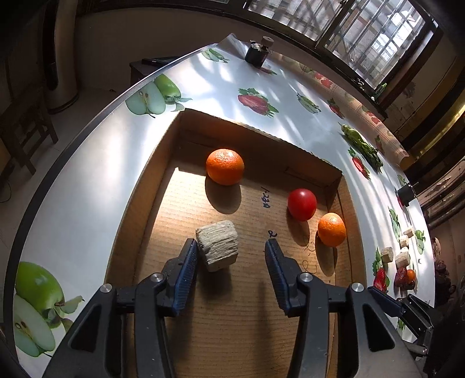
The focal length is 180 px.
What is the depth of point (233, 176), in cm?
15.1
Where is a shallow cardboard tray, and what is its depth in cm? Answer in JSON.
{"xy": [163, 186], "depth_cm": 14.1}
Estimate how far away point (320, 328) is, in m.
0.045
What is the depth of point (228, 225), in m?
0.116
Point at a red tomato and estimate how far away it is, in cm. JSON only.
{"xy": [301, 203], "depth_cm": 15.7}
